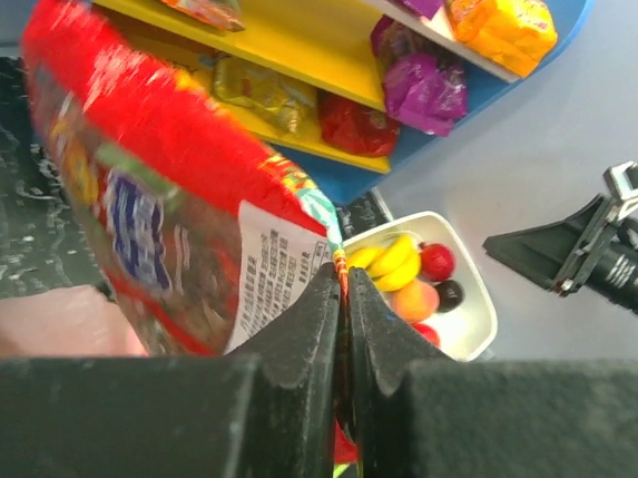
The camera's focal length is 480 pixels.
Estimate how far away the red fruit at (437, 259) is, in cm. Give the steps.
Physical size ≈ 7.4 cm
Endpoints: (437, 243), (437, 281)
Apparent size = 281 − 243 = 38 px
Distance from the camera = focal length × physical size / apparent size = 480 × 7.4 / 38 = 93.5 cm
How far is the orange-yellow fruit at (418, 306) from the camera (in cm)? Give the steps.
Physical size ≈ 6.4 cm
Endpoints: (406, 286), (425, 318)
Apparent size = √((425 − 406)² + (318 − 286)²) = 37 px
Distance from the camera = focal length × physical size / apparent size = 480 × 6.4 / 37 = 83.0 cm
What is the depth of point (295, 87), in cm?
70.4
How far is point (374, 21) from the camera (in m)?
0.727
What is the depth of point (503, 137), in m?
0.861
